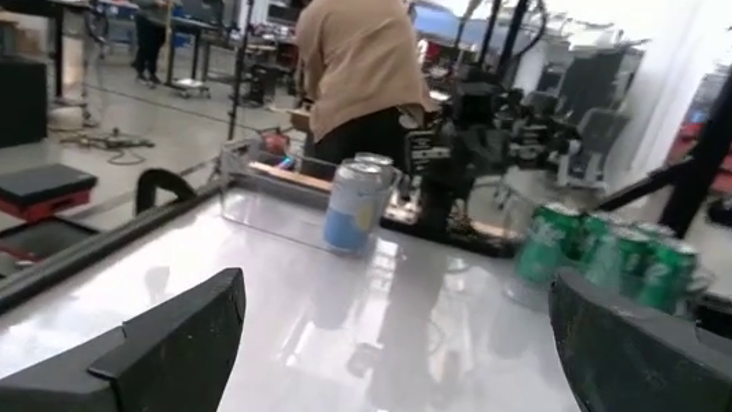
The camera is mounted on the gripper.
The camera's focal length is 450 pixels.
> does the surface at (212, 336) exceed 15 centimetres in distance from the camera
no
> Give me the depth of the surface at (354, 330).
48.6 centimetres
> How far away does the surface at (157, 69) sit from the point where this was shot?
551.9 centimetres
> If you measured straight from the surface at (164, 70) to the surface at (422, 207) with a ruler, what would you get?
574.0 centimetres
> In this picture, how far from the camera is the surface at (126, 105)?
487.4 centimetres
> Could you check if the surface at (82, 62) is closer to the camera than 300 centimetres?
no
